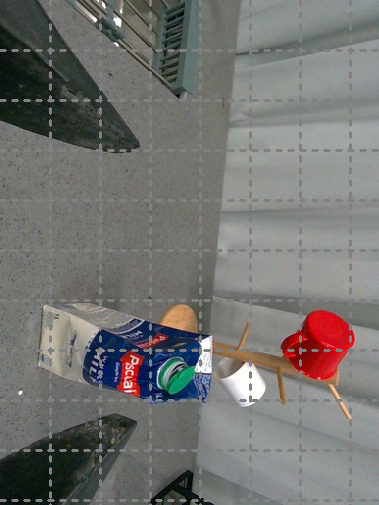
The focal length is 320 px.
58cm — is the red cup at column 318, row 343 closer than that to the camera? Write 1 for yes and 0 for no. 1
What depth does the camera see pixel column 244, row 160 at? 71.3cm.
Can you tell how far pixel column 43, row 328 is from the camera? 37.1cm.
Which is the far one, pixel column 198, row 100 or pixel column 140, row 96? Pixel column 198, row 100.
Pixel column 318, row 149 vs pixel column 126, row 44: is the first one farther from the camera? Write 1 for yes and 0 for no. 1
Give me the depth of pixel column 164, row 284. 57.3cm.
